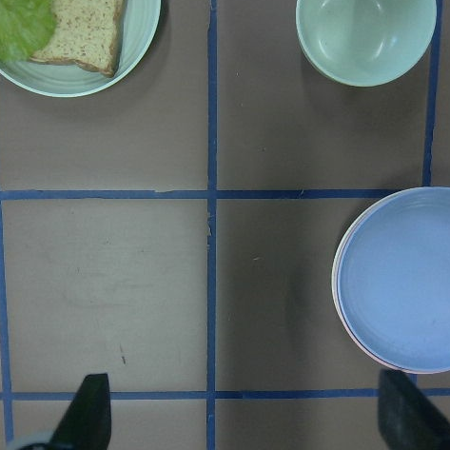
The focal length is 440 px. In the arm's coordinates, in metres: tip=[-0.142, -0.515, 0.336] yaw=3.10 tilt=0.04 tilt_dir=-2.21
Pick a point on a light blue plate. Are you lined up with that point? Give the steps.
Light blue plate: at (420, 273)
Going straight down, the gripper lands at: (214, 249)
Error right in the image ~ 0.235 m
Error up in the image ~ -0.032 m
Image right, in the arm's axes = (cos(yaw), sin(yaw)) = (cos(3.10), sin(3.10)) = (-0.999, 0.042)
Image up, in the arm's axes = (-sin(yaw), cos(yaw)) = (-0.042, -0.999)
Move = error right * image right + error up * image up = 0.235 * (-0.999, 0.042) + (-0.032) * (-0.042, -0.999) = (-0.233, 0.042) m
New position = tip + move = (-0.142, -0.515) + (-0.233, 0.042) = (-0.375, -0.473) m
Distance to move = sqrt((-0.233)**2 + 0.042**2) = 0.237 m
Lined up (within 0.02 m)? 0.237 >= 0.02, so no
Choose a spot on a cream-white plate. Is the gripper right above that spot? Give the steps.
Cream-white plate: at (64, 81)
Going straight down, the gripper lands at: (214, 249)
Error right in the image ~ -0.156 m
Error up in the image ~ 0.187 m
Image right, in the arm's axes = (cos(yaw), sin(yaw)) = (cos(3.10), sin(3.10)) = (-0.999, 0.042)
Image up, in the arm's axes = (-sin(yaw), cos(yaw)) = (-0.042, -0.999)
Move = error right * image right + error up * image up = -0.156 * (-0.999, 0.042) + 0.187 * (-0.042, -0.999) = (0.148, -0.193) m
New position = tip + move = (-0.142, -0.515) + (0.148, -0.193) = (0.006, -0.708) m
Distance to move = sqrt(0.148**2 + (-0.193)**2) = 0.243 m
Lined up (within 0.02 m)? 0.243 >= 0.02, so no
